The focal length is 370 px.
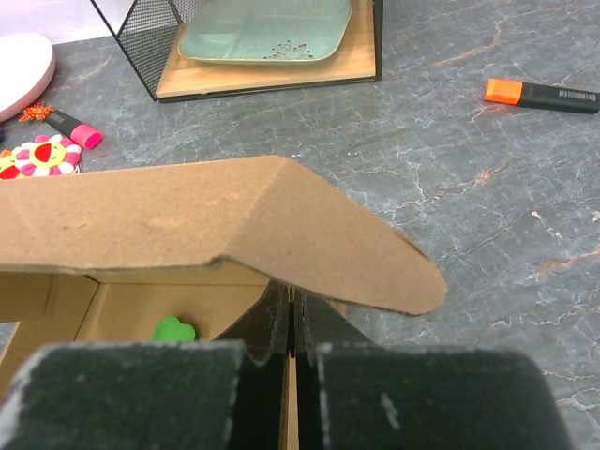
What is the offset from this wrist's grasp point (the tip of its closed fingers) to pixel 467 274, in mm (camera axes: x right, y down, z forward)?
(146, 21, 162)

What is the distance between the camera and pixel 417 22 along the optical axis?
47.9 centimetres

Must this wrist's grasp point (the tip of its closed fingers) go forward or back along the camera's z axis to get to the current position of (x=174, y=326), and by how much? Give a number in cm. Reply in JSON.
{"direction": "forward", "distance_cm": 16.6}

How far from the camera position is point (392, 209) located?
0.35m

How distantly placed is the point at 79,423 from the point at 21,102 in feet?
2.10

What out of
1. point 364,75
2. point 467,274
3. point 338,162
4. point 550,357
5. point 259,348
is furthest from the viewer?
point 364,75

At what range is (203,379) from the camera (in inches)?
1.26

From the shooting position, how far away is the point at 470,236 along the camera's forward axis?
32.6 centimetres

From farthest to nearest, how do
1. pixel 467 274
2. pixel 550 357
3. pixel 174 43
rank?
pixel 174 43, pixel 467 274, pixel 550 357

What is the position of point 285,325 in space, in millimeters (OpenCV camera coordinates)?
(-3, 25, 91)

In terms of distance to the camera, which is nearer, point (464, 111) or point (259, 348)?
point (259, 348)

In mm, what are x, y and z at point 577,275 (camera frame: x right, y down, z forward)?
(228, 40, 295)

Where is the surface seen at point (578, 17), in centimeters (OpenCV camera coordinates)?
(33.3, -24.8, 43.2)

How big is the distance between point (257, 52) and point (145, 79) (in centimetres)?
14.6

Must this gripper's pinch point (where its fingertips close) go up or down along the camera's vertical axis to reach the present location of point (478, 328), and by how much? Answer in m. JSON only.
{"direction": "down", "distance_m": 0.061}

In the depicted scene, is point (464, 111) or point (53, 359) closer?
point (53, 359)

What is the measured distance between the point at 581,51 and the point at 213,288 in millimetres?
474

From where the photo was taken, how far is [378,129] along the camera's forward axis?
0.40 metres

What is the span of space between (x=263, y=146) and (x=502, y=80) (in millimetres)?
266

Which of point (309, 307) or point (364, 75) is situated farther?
point (364, 75)

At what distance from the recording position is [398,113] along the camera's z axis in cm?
40.9

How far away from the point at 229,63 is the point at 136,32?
12.1 cm

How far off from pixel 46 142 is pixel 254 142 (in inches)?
10.57

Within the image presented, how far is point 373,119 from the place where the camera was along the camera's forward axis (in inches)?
16.19

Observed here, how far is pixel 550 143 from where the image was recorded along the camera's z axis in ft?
1.17

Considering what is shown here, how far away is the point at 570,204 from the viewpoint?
0.32m

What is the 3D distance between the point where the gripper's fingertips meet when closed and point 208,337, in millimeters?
199
